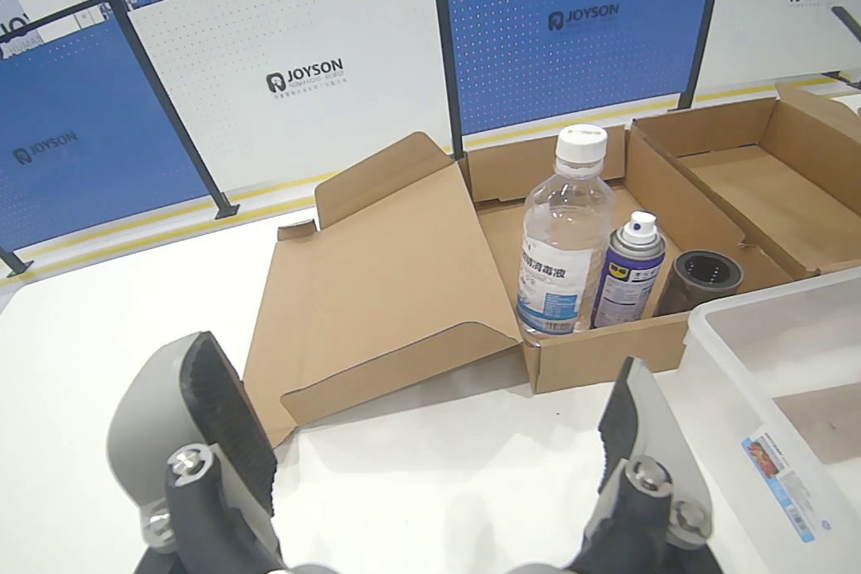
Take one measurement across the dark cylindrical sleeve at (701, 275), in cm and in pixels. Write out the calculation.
True size ~ 5.9 cm
Opposite edges: (663, 289), (737, 263)
Size in pixels = sqrt((737 - 663)**2 + (289 - 263)**2) = 78 px
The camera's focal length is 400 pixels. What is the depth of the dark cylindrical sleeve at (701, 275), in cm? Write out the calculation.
Distance = focal length * true size / size in pixels = 400 * 5.9 / 78 = 30.3 cm
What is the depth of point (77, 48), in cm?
175.3
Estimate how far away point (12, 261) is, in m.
2.458
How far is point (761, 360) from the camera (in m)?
0.317
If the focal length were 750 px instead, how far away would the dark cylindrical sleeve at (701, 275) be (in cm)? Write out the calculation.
Distance = focal length * true size / size in pixels = 750 * 5.9 / 78 = 56.7 cm
